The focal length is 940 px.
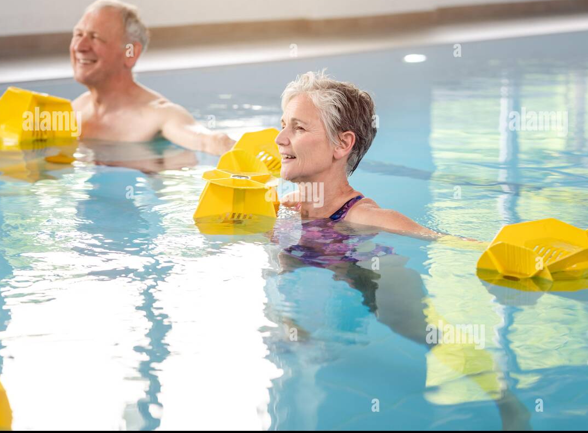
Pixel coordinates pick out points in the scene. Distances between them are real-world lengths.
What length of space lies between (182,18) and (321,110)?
809 centimetres

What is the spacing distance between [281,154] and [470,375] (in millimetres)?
1273

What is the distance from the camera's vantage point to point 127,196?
469cm

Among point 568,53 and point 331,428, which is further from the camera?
point 568,53

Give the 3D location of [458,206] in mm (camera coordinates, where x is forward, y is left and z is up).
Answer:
(4484, -788, 47)

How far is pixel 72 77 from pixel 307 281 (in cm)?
565

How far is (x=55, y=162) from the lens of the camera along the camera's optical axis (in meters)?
5.38

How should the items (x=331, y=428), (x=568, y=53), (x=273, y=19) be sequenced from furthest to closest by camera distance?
(x=273, y=19)
(x=568, y=53)
(x=331, y=428)

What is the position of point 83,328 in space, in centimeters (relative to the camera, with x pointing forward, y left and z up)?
(298, 67, -36)

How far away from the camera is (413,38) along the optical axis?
36.0 ft

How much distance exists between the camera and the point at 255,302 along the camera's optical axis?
322 cm

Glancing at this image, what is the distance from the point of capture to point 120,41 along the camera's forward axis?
560 centimetres

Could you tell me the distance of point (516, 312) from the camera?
3097 mm

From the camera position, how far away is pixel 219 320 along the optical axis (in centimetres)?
307

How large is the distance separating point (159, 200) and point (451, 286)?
1.75 metres

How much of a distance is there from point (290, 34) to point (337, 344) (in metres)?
9.28

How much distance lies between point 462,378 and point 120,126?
3.69 metres

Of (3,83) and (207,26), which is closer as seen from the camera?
(3,83)

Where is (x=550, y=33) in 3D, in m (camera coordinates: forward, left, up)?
(11.04, -3.02, 2.16)

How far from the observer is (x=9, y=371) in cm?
267

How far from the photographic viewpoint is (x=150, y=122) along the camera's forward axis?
5763 mm

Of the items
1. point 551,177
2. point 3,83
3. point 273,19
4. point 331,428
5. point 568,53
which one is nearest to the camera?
point 331,428
